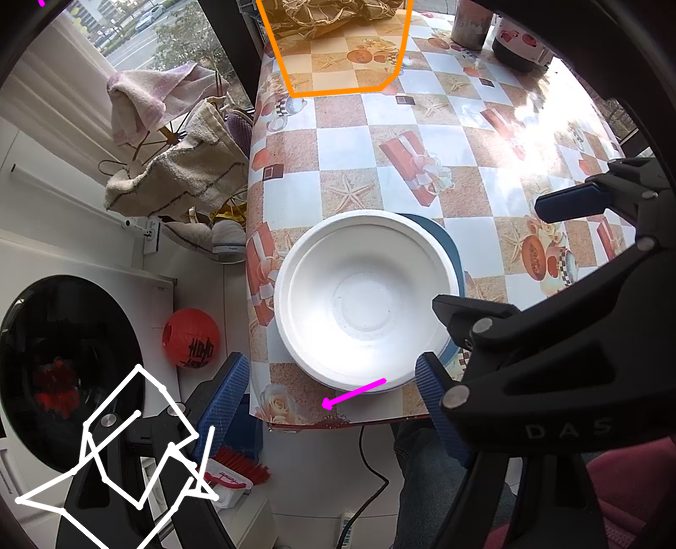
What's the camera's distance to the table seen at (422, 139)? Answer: around 0.25 m
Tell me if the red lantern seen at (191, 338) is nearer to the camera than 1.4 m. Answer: yes
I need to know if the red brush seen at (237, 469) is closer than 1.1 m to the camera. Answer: yes
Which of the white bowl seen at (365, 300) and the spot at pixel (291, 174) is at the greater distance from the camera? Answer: the spot at pixel (291, 174)
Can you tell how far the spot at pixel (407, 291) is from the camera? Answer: around 0.20 m
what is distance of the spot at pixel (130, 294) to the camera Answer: around 0.57 m
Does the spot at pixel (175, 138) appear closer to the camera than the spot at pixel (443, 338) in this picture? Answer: no
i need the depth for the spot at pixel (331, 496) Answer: around 0.68 m
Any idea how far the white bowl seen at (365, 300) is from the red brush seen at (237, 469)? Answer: around 0.69 m
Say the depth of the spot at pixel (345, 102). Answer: around 0.27 m
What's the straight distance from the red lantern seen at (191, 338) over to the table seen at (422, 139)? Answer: around 0.69 m
